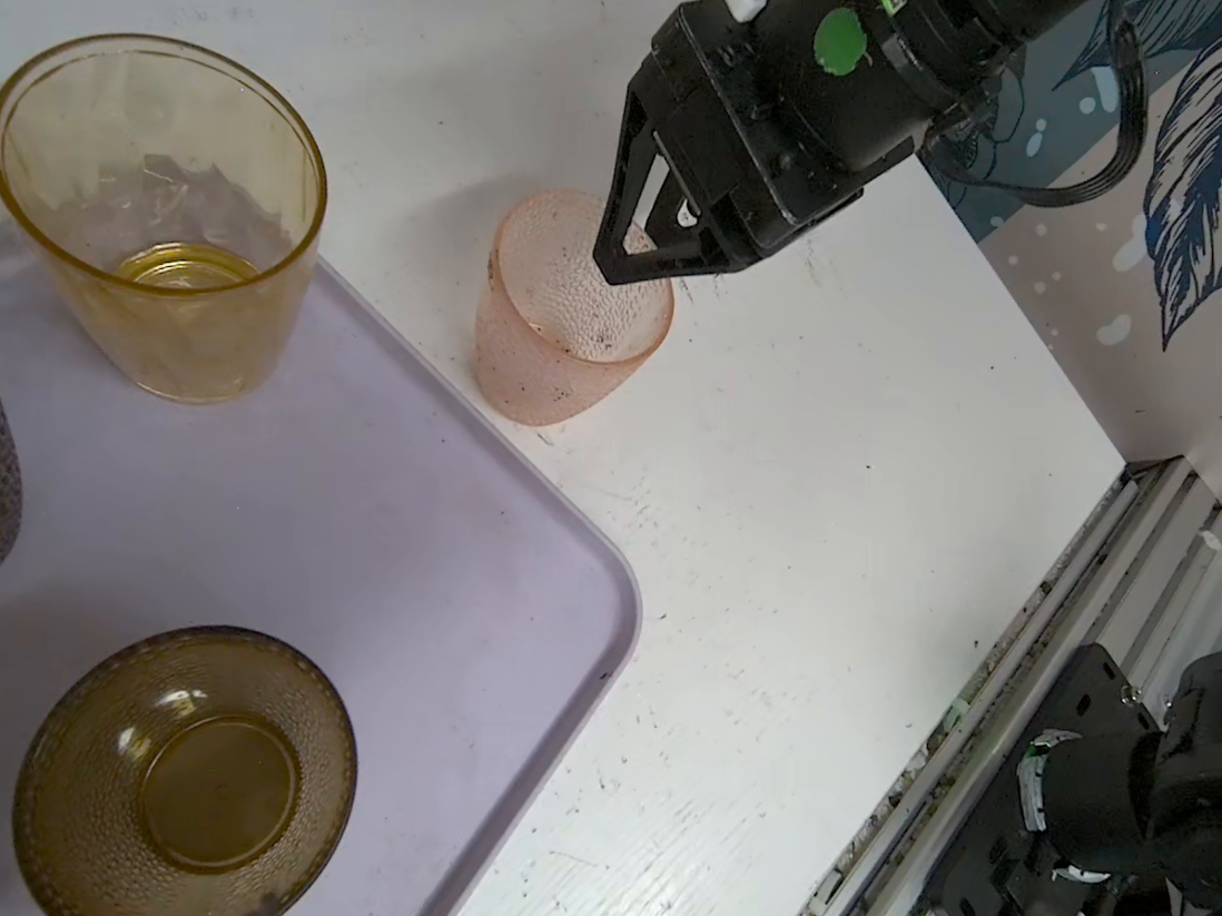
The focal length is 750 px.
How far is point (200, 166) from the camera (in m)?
0.266
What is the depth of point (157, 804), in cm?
24.3
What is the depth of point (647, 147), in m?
0.251
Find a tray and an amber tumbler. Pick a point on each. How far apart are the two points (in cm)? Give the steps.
Tray: at (328, 513), depth ≈ 29.5 cm
Amber tumbler: at (150, 141), depth ≈ 25.2 cm
Offset in the image plane ≈ 12.4 cm
Depth offset = 29.5 − 25.2 = 4.3 cm
Distance = √(offset in the image plane² + depth offset²) = √(12.4² + 4.3²) = 13.1 cm
